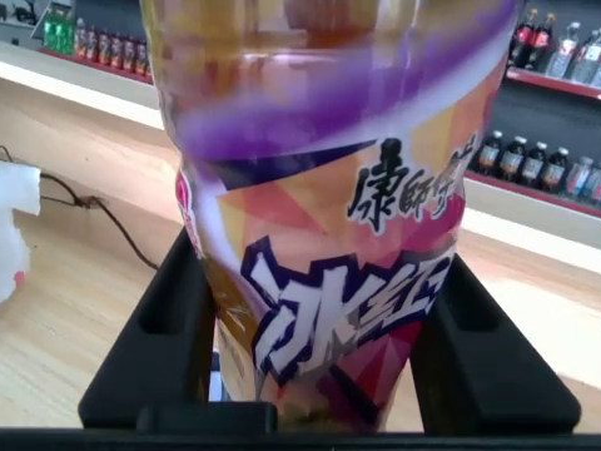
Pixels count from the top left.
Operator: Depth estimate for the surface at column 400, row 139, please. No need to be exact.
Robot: 6 cm
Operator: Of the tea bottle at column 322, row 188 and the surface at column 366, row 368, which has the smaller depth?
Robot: the tea bottle at column 322, row 188
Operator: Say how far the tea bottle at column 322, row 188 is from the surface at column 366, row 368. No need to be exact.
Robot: 4 cm
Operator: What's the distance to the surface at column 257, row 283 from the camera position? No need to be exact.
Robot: 7 cm
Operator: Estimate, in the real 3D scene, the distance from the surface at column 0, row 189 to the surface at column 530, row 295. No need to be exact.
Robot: 54 cm
